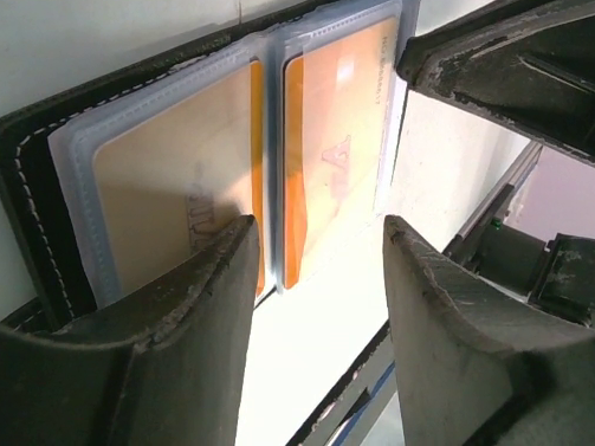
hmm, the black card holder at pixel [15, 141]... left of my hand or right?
Left.
